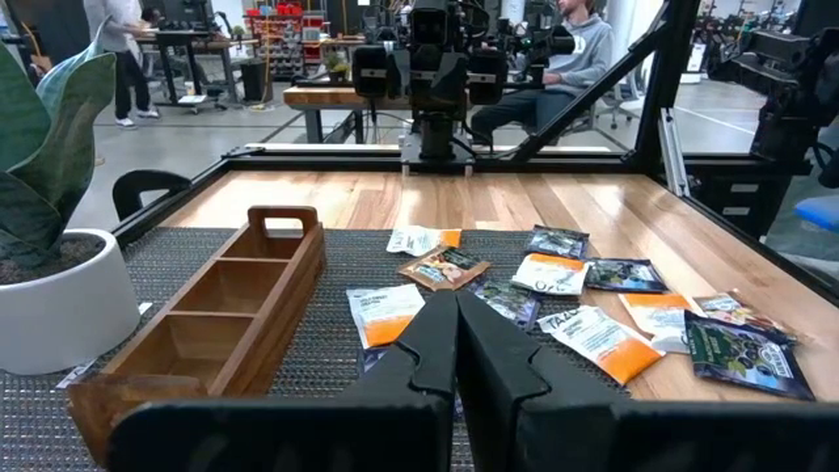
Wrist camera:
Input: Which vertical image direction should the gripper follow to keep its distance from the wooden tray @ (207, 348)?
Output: up
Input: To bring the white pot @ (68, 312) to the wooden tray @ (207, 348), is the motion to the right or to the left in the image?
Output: right
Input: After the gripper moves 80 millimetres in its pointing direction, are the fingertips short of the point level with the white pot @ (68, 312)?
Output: yep
